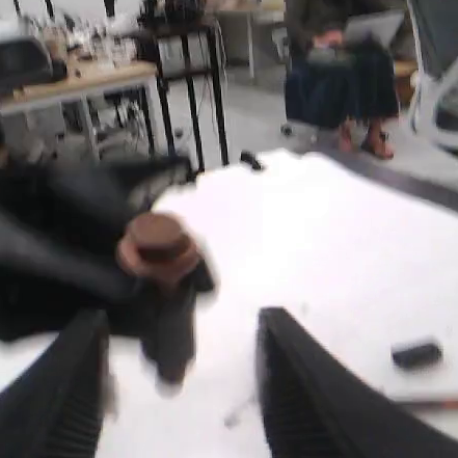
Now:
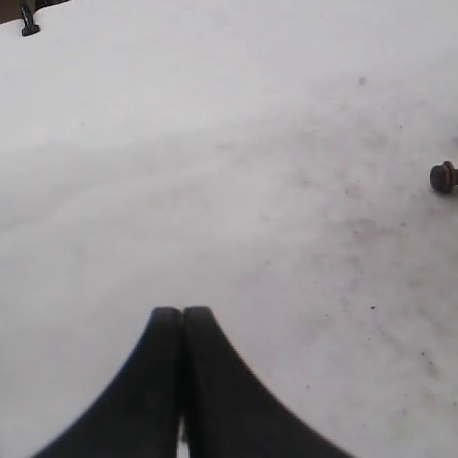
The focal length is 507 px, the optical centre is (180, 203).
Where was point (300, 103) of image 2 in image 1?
[249, 337]
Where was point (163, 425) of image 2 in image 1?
on the gripper
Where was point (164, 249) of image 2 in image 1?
out of view
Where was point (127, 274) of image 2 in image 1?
out of view
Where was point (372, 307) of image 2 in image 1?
out of view
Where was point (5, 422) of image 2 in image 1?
out of view
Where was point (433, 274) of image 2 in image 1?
out of view
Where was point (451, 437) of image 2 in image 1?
out of view
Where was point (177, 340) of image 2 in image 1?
on the gripper
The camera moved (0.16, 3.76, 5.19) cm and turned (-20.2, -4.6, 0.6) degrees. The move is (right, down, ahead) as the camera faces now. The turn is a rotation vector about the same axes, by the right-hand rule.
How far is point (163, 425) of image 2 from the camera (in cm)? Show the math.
Match in image 1: it moves with the camera, so can't triangulate
Depth by eye ≈ 7.1 cm
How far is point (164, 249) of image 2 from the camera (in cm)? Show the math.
Match in image 1: out of view, so can't triangulate
Depth by eye ≈ 33.8 cm
